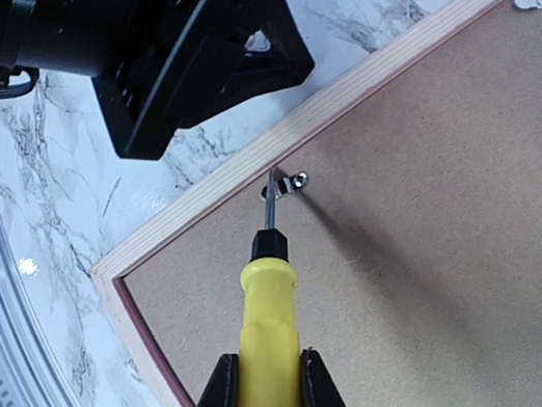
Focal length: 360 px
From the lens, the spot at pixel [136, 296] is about 7.6 inches away.
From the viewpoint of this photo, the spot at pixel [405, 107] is 6.4 inches away.
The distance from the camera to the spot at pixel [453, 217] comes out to 5.9 inches.
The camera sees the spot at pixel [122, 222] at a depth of 8.3 inches.
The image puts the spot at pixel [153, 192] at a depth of 8.2 inches.
